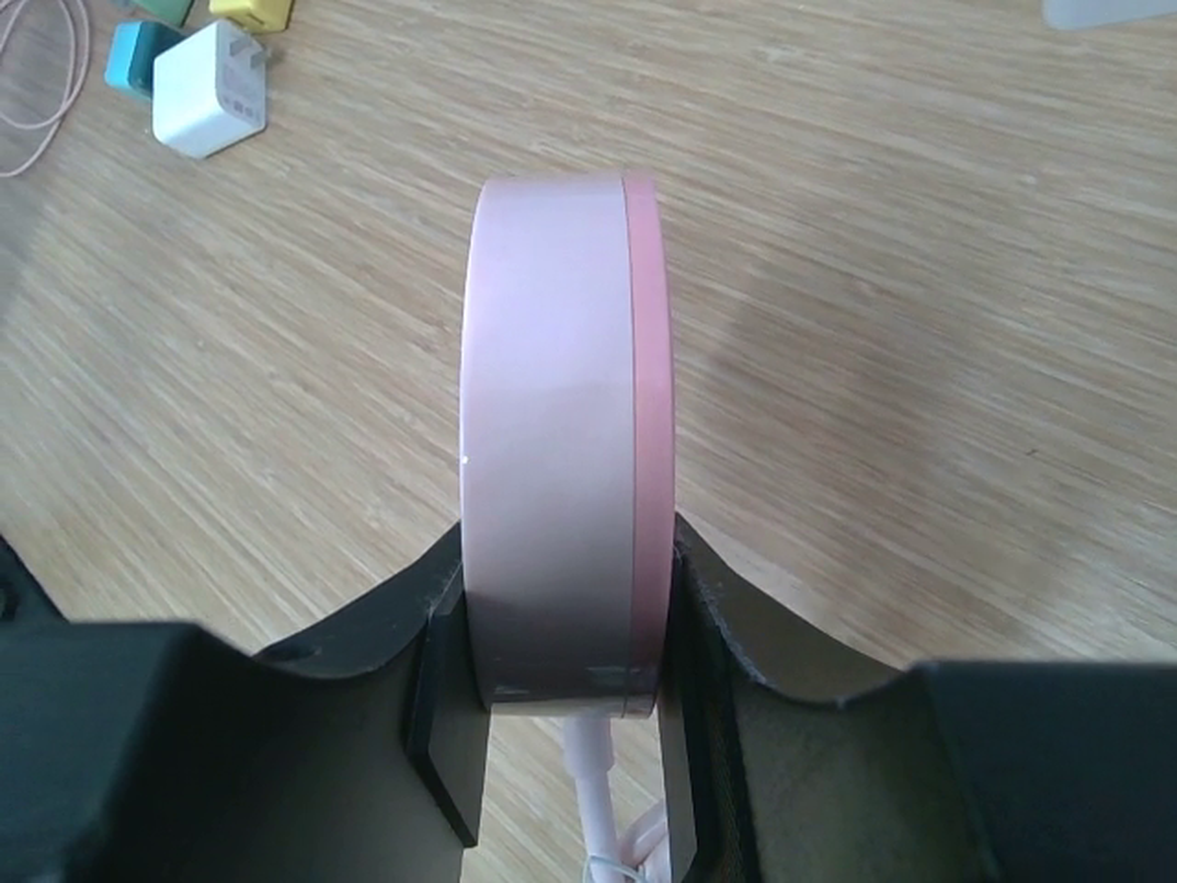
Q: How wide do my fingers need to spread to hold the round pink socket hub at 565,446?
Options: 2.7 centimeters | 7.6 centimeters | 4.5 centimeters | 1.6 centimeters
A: 2.7 centimeters
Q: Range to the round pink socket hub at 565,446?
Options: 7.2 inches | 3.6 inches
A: 3.6 inches
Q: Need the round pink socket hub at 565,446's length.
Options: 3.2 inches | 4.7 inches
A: 3.2 inches
